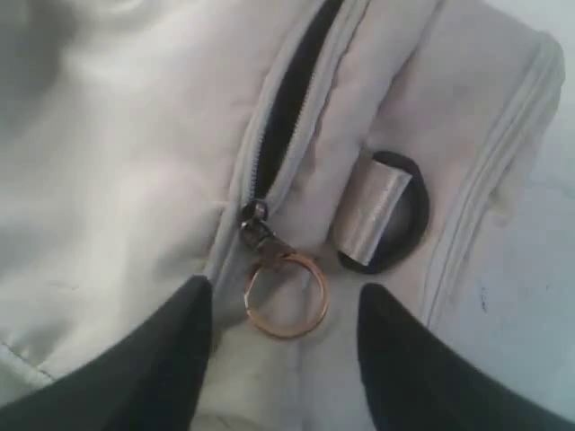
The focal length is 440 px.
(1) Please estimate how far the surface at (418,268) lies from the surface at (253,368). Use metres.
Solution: about 0.071 metres
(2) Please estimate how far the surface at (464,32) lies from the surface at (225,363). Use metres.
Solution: about 0.165 metres
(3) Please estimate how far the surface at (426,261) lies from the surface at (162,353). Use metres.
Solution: about 0.116 metres
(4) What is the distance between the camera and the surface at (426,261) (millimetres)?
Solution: about 168 millimetres
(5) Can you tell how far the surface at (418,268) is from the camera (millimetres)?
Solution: about 168 millimetres
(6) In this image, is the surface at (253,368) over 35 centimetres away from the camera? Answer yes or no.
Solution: no
